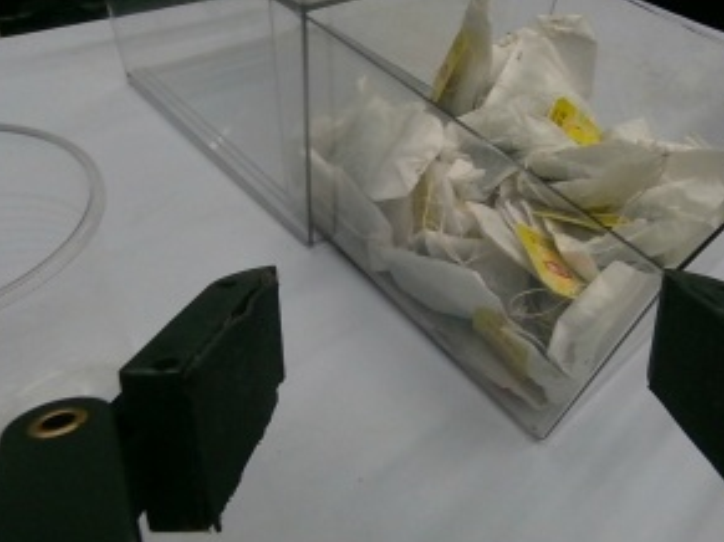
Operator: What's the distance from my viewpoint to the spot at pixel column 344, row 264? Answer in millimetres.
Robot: Close to 250 mm.
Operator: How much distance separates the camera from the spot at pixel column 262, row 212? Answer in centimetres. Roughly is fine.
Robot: The spot at pixel column 262, row 212 sits about 27 cm away.
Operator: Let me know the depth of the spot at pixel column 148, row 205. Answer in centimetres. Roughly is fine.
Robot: Estimated at 27 cm.
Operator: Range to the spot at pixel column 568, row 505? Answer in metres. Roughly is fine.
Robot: The depth is 0.18 m.
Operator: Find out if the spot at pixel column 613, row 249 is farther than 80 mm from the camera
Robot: Yes
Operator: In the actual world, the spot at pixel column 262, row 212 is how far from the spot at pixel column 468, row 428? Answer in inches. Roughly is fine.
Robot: It comes to 6 in.
